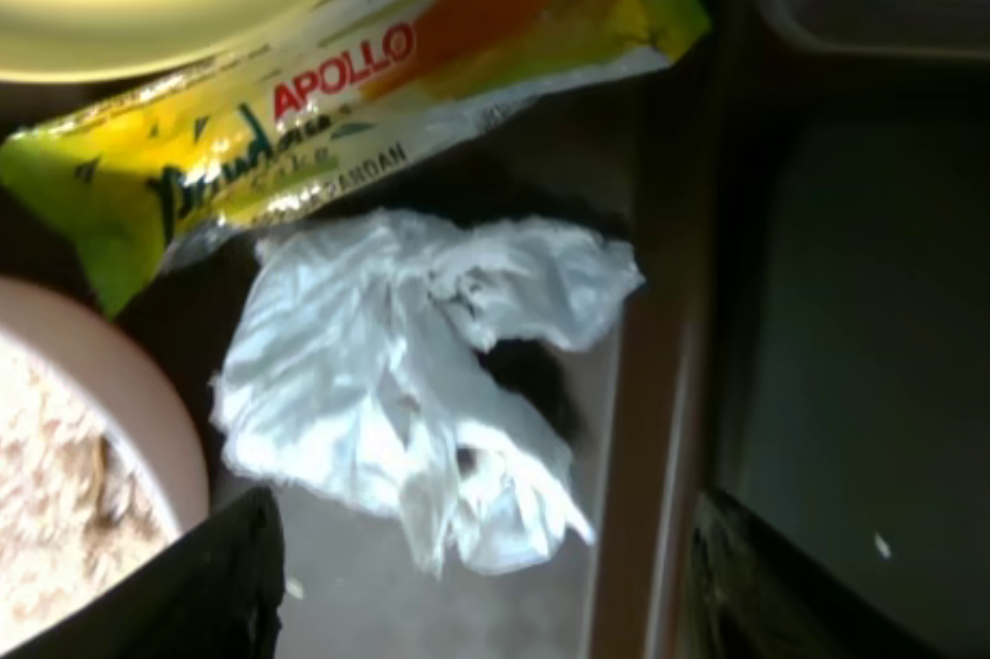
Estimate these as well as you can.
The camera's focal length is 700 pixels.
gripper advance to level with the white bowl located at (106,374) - 3cm
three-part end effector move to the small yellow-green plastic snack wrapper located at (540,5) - 1cm to the right, 7cm up, 7cm forward
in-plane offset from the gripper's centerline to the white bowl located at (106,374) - 7cm to the left, 1cm up
